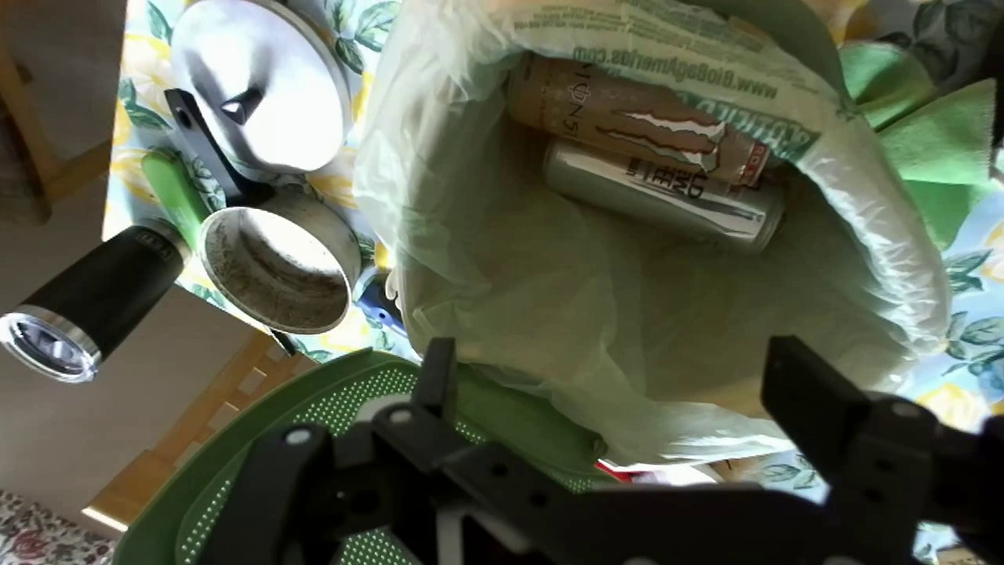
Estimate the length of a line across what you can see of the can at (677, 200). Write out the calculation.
True size ≈ 15.3 cm
Edges: (544, 172), (778, 222)
Size in the image = √((778 − 544)² + (222 − 172)²) = 239 px
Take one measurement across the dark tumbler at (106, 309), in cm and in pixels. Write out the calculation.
True size ≈ 9.1 cm
Edges: (72, 264), (126, 336)
Size in the image = √((126 − 72)² + (336 − 264)²) = 90 px
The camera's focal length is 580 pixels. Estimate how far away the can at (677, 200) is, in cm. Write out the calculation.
Depth = focal length × true size / size in the image = 580 × 15.3 / 239 = 37.1 cm
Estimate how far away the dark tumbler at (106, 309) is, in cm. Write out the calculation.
Depth = focal length × true size / size in the image = 580 × 9.1 / 90 = 58.6 cm
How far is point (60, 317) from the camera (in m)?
0.547
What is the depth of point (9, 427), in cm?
125.9
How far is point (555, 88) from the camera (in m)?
0.339
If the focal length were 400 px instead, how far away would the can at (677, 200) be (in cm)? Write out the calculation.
Depth = focal length × true size / size in the image = 400 × 15.3 / 239 = 25.6 cm
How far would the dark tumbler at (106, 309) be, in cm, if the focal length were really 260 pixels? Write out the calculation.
Depth = focal length × true size / size in the image = 260 × 9.1 / 90 = 26.3 cm
